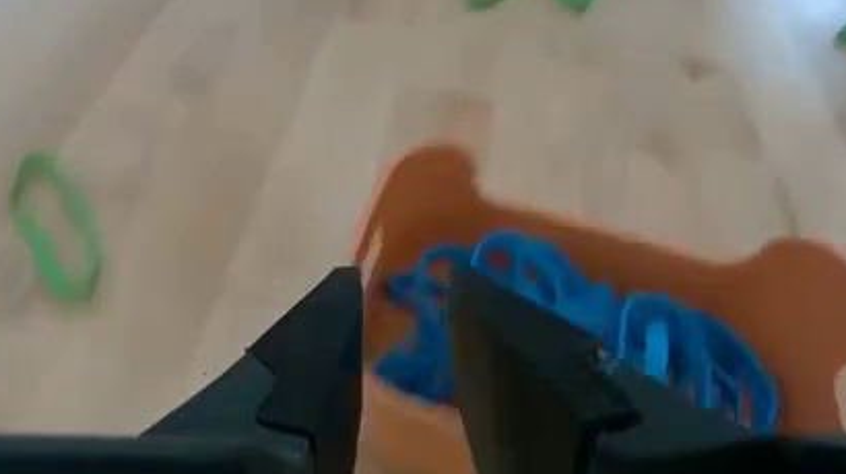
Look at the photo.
how far till the fingertips are even with the orange basket at (795, 299)
(A) 7.6 inches (B) 3.8 inches (C) 15.1 inches
-> B
Which direction, left or right, aligns the end effector with the orange basket at (795, 299)?
(A) right (B) left
-> A
